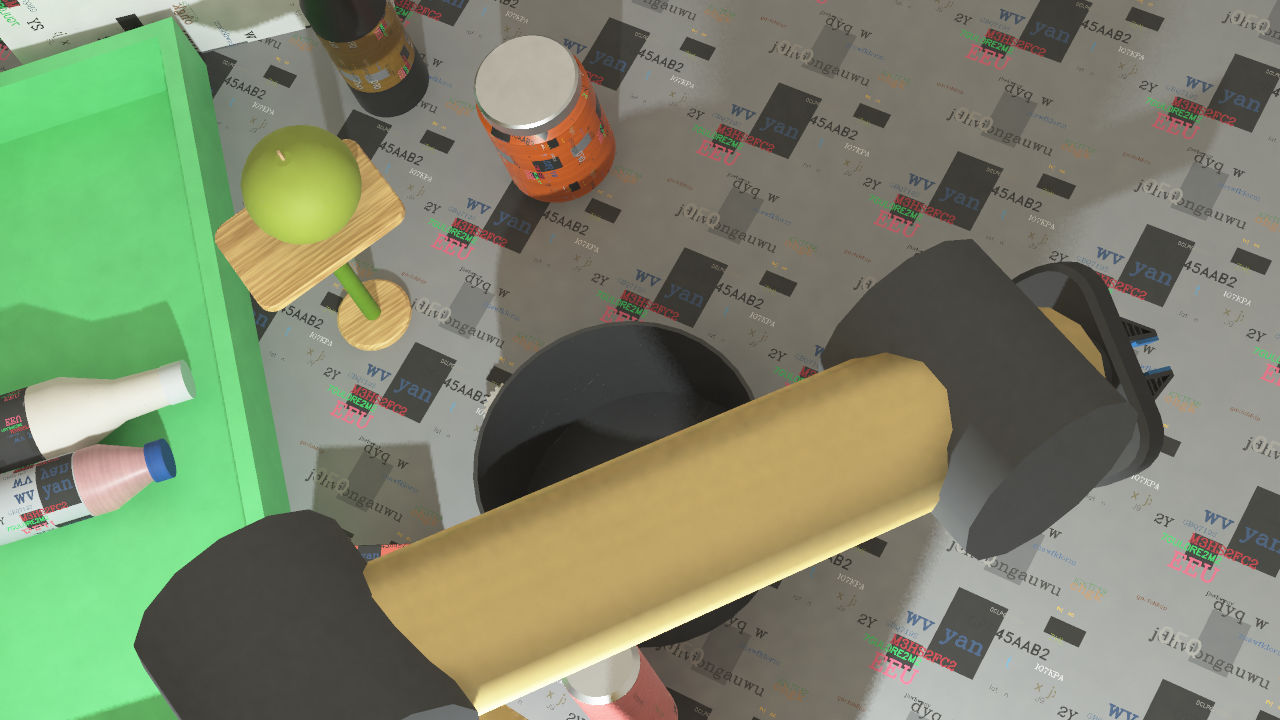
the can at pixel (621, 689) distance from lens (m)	1.68
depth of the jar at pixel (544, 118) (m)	1.87
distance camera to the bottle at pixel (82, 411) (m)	1.93
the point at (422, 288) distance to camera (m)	1.98
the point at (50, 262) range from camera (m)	2.05
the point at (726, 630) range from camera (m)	1.82
